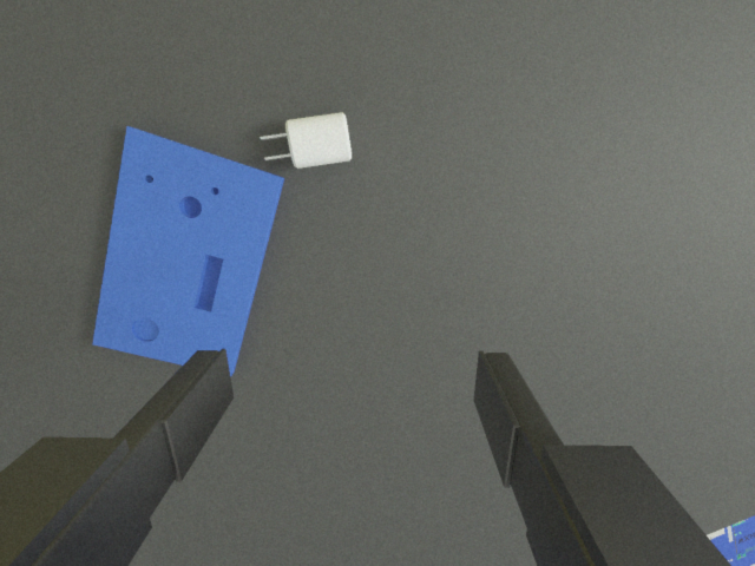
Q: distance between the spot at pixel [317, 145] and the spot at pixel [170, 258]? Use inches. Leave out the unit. 5.1
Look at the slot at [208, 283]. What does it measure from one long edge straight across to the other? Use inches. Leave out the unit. 0.5
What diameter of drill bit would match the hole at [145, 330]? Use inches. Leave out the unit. 0.7
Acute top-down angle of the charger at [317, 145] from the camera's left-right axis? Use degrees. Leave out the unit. 8
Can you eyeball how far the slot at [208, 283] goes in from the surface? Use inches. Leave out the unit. 0.3
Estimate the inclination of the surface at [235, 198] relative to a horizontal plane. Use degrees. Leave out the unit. 0
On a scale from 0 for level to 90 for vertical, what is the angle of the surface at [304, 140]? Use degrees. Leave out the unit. 0
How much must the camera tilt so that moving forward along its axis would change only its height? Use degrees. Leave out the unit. 16
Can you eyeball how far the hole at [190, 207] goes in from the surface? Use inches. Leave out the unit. 0.3
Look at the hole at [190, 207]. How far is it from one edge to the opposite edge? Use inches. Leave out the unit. 0.6
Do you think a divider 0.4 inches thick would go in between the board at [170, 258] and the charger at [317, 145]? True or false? False
